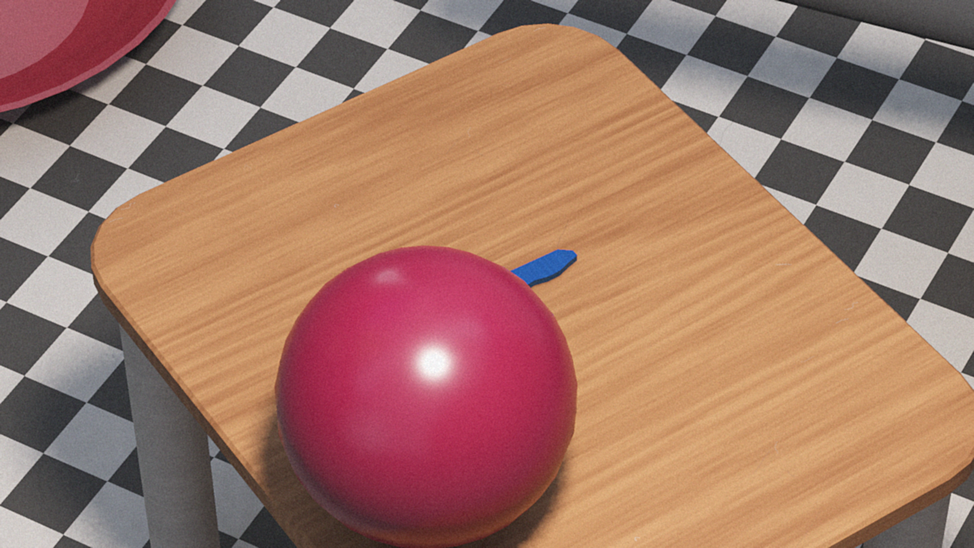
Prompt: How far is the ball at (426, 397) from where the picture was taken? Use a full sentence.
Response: From where the picture was taken, the ball at (426, 397) is about 59.7 cm away.

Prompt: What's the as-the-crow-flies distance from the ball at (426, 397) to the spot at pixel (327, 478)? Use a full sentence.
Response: The 3D distance between the ball at (426, 397) and the spot at pixel (327, 478) comes to 3.1 cm.

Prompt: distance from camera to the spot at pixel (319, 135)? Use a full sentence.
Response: Looking through the camera, the spot at pixel (319, 135) is about 73.7 cm away.

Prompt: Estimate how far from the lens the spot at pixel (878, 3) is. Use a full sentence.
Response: The z-distance from the camera to the spot at pixel (878, 3) is 80.8 cm.

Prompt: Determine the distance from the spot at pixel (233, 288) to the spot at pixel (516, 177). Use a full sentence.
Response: Taking depth into account, the spot at pixel (233, 288) and the spot at pixel (516, 177) are 7.9 cm apart.

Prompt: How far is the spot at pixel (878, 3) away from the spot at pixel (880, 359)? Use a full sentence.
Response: Taking depth into account, the spot at pixel (878, 3) and the spot at pixel (880, 359) are 16.0 cm apart.

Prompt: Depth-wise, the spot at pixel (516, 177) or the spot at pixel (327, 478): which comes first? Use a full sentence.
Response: Of the spot at pixel (516, 177) and the spot at pixel (327, 478), the camera is closer to the spot at pixel (327, 478).

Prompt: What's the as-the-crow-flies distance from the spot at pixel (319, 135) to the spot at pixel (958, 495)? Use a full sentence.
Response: Measured point to point, the spot at pixel (319, 135) and the spot at pixel (958, 495) are 22.7 cm apart.

